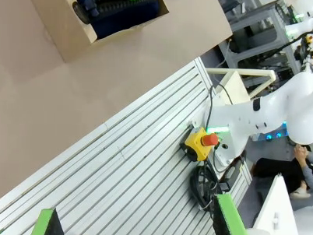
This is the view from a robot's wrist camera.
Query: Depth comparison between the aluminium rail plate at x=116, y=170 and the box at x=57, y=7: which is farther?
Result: The aluminium rail plate.
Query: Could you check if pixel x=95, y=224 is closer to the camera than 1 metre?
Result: Yes.
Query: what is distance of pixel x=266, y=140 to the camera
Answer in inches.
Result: 113.8 inches.
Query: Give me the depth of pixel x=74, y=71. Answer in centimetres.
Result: 48.3 centimetres.
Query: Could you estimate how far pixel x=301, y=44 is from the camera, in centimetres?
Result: 230.9 centimetres.
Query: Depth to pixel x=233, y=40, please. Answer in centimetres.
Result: 264.9 centimetres.
